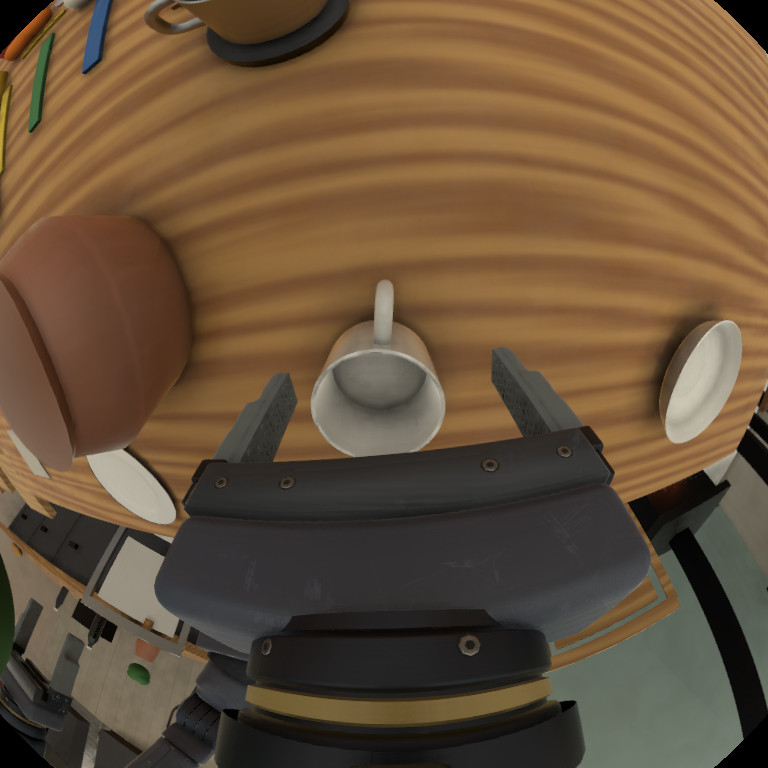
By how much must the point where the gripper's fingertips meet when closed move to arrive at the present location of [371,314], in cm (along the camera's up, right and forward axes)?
(5.1, -1.4, 7.4)

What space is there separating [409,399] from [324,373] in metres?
0.104

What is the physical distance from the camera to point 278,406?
14.2cm

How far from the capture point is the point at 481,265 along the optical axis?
0.217m

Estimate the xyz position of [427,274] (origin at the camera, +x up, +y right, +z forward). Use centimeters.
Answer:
(8.4, 3.3, 22.2)

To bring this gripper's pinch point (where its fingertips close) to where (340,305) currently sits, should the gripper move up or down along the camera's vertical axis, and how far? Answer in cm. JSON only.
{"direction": "up", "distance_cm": 5.8}

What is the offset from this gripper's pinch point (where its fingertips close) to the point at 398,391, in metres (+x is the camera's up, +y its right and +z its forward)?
(-0.011, 0.009, 0.102)

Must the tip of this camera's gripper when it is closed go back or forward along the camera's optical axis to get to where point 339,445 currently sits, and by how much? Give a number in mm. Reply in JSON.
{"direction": "forward", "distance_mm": 54}

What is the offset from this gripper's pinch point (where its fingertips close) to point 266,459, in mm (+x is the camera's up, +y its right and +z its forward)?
(-37, -54, -42)

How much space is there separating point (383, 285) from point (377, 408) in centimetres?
12.5

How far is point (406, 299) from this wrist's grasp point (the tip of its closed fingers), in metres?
0.093

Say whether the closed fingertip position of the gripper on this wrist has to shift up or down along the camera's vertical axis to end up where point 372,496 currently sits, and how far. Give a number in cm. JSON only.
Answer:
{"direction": "down", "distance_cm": 3.0}

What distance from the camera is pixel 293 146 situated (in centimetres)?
17.1

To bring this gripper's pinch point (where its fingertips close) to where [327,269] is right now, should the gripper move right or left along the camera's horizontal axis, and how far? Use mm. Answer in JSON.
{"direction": "left", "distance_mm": 47}

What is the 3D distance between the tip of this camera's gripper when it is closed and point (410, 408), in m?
0.101

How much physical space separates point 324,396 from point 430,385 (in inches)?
3.27

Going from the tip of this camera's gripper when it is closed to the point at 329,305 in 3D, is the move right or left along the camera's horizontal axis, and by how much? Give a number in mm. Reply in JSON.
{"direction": "left", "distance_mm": 47}

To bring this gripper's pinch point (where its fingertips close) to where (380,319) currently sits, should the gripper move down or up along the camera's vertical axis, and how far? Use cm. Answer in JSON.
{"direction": "up", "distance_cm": 3.4}

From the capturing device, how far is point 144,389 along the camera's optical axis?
0.173m

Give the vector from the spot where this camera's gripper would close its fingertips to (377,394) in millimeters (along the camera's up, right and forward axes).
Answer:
(-14, -10, 104)
